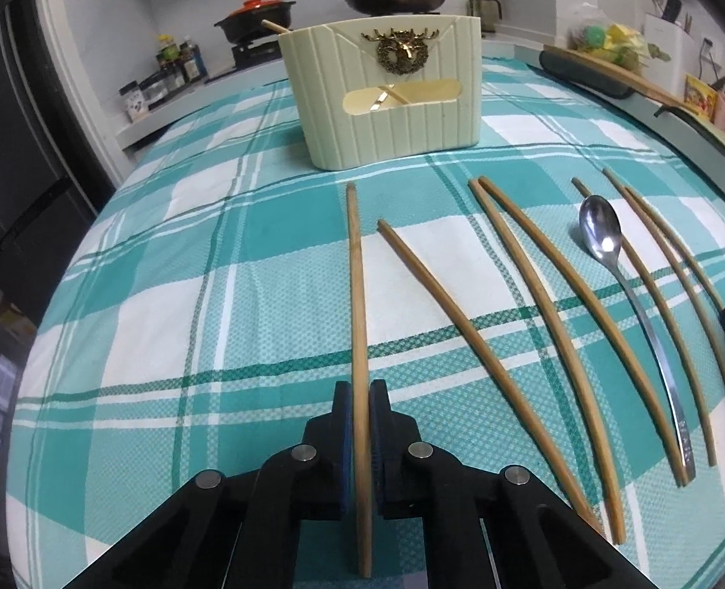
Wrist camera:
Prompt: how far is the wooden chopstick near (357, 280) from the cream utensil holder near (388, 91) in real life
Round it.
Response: 15 cm.

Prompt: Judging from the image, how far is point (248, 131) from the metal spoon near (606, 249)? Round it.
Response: 42 cm.

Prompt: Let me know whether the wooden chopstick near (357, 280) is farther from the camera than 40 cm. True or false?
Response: False.

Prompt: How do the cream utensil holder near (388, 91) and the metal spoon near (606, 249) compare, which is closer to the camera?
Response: The metal spoon.

